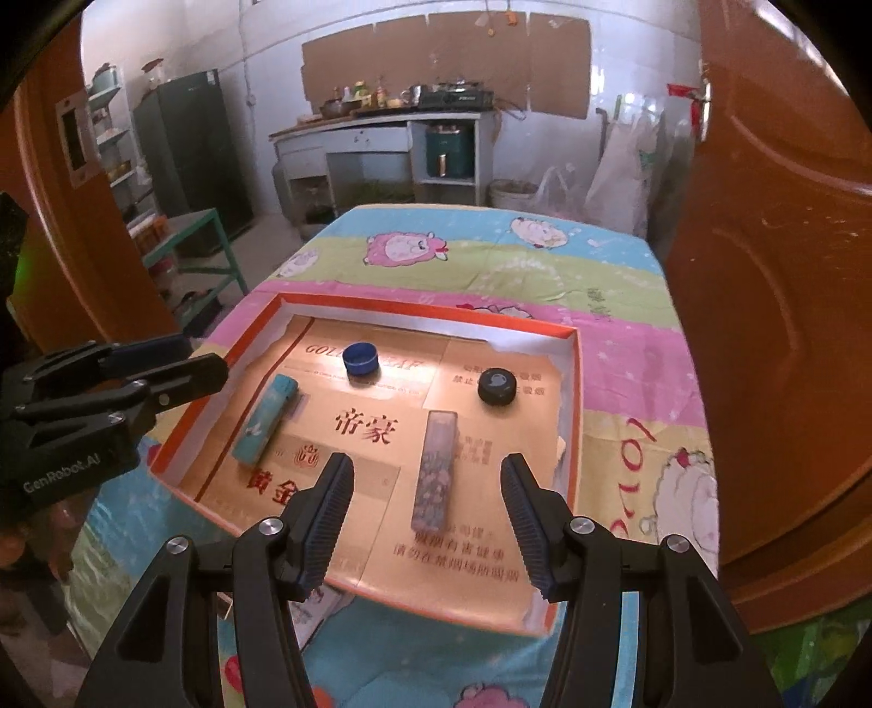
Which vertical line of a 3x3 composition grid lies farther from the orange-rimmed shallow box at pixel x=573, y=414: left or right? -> left
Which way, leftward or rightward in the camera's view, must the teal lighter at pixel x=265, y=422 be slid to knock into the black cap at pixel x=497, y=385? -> rightward
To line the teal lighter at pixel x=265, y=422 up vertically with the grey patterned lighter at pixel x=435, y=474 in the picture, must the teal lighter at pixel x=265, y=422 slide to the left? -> no
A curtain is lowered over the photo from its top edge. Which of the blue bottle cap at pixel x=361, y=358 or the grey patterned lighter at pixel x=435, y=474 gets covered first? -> the blue bottle cap
